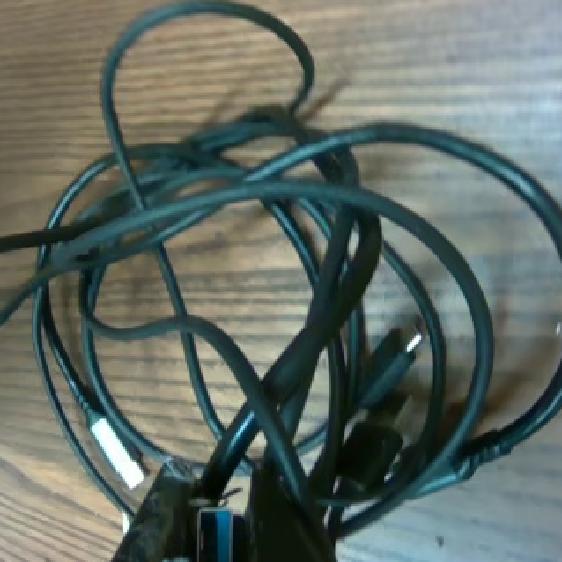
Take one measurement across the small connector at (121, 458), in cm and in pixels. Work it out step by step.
Physical size ≈ 3.0 cm
Opposite edges: (93, 421), (140, 483)
Size in pixels = sqrt((140 - 93)^2 + (483 - 421)^2) = 78 px
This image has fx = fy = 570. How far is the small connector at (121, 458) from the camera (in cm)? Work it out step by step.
Distance = focal length * physical size / size in pixels = 570 * 3.0 / 78 = 21.9 cm
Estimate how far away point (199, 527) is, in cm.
7.1
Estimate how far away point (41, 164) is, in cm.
24.0
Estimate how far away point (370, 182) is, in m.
0.175
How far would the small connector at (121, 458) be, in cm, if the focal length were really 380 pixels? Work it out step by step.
Distance = focal length * physical size / size in pixels = 380 * 3.0 / 78 = 14.6 cm
